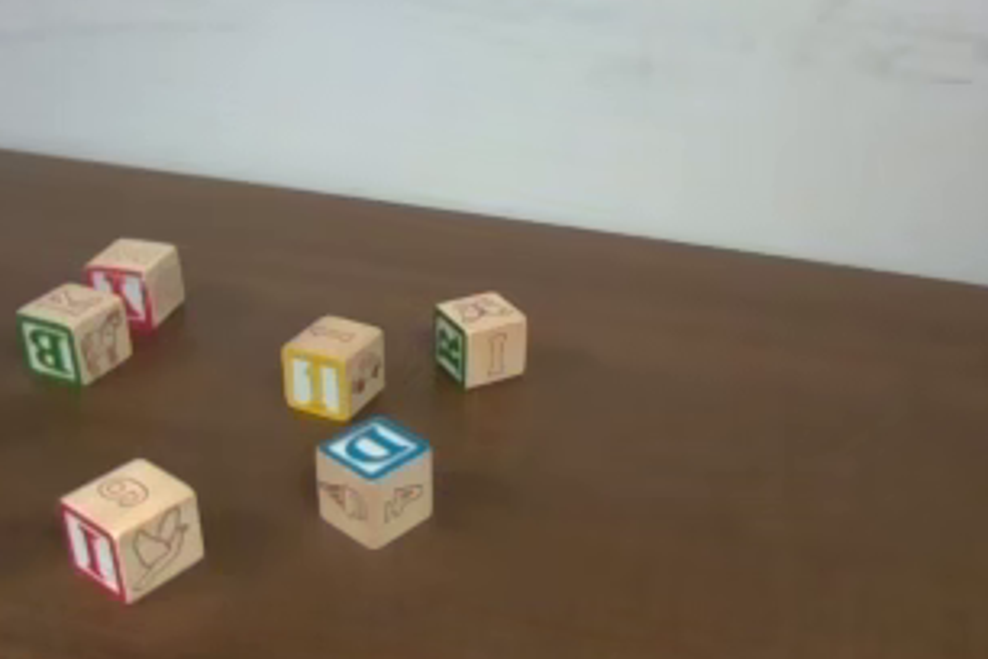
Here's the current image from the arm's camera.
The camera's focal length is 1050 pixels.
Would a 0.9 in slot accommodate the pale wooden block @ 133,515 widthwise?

no

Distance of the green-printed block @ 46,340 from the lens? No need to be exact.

Maybe 17 in.

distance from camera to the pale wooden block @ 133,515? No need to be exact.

13 in or so.

